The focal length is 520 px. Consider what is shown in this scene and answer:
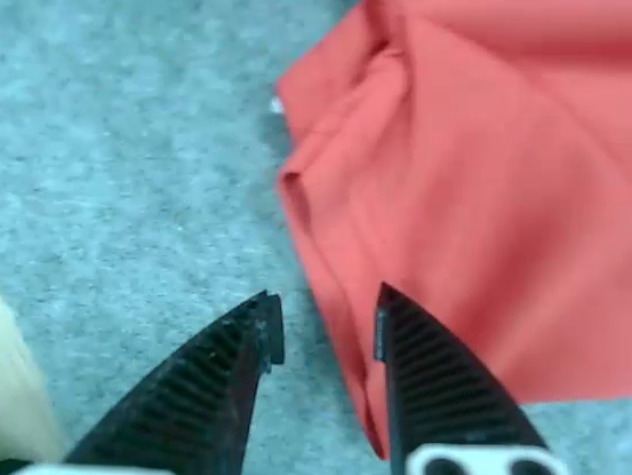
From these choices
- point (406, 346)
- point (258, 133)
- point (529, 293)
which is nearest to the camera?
point (406, 346)

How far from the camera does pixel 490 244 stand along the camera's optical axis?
152mm

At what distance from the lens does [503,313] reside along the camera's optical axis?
15.7cm

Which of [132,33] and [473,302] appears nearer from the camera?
[132,33]

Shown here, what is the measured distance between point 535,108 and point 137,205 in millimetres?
107

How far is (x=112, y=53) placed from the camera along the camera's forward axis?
0.121 metres

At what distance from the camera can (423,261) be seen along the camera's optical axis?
152mm

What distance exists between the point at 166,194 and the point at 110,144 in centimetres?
1.8

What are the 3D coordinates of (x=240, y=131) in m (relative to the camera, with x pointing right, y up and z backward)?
(-0.019, 0.027, -0.132)

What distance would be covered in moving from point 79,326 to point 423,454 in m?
0.108

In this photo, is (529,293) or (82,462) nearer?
(82,462)

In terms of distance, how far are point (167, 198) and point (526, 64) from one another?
0.099 m

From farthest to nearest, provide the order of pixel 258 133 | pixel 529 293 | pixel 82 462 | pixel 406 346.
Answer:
1. pixel 529 293
2. pixel 258 133
3. pixel 406 346
4. pixel 82 462

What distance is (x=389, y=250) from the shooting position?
0.150 metres

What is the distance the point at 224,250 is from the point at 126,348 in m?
0.042

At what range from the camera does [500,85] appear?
0.440ft

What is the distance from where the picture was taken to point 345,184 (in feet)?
0.443

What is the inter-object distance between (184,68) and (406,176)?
63 mm

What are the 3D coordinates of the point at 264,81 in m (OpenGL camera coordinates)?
(-0.013, 0.038, -0.128)

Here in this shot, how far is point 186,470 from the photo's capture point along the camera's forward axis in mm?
80

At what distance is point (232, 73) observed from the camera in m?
0.126

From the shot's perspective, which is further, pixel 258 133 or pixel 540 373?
pixel 540 373

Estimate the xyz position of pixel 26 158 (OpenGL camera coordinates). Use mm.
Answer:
(-71, 19, -128)
